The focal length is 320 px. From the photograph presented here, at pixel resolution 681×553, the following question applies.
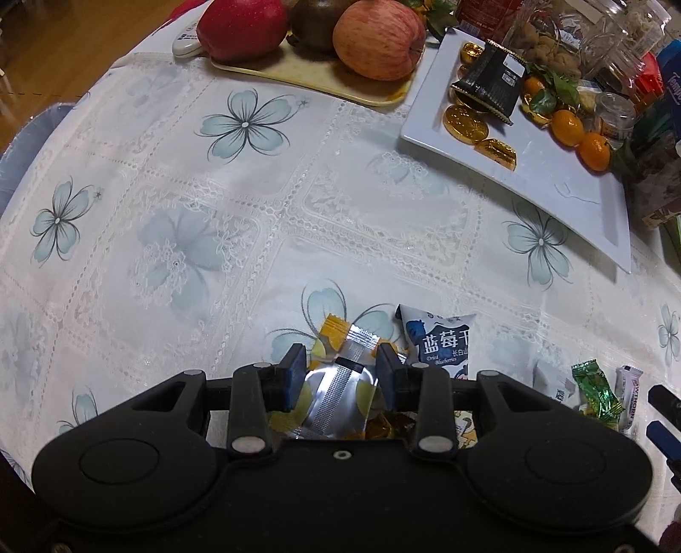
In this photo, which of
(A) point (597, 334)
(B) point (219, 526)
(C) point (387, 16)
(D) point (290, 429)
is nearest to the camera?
(B) point (219, 526)

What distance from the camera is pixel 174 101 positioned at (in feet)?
0.722

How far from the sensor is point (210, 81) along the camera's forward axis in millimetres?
229

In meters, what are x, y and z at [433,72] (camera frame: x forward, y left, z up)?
(0.237, -0.081, 0.187)

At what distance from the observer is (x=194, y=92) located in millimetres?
224

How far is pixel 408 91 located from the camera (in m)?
0.239

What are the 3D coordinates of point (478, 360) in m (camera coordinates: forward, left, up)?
(0.189, -0.088, -0.054)

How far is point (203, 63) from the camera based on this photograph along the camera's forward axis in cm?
23.4

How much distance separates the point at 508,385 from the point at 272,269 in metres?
0.147

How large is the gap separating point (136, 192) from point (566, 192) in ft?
1.203

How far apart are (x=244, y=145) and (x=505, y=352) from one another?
0.781ft

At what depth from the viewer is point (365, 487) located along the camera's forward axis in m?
0.049

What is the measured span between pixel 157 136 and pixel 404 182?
202 mm

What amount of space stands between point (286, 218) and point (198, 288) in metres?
0.072

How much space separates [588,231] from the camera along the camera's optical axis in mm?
208

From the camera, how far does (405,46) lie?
7.63 inches

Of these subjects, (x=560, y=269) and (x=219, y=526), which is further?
(x=560, y=269)

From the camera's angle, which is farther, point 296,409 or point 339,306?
point 339,306

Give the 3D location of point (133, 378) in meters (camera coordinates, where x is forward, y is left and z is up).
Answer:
(0.161, 0.132, -0.064)

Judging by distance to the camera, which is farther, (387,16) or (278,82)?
(278,82)

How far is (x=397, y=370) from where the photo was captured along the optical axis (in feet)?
0.357

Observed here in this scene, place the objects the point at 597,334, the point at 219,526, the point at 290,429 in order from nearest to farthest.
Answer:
the point at 219,526, the point at 290,429, the point at 597,334

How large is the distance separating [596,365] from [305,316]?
0.233 m
